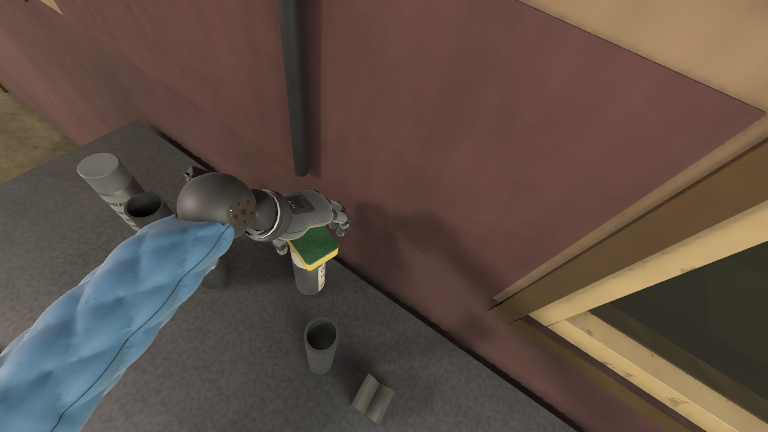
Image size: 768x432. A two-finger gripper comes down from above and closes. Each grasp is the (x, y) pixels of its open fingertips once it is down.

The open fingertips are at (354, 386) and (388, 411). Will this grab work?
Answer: Yes

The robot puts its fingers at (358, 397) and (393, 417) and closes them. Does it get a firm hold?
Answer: No

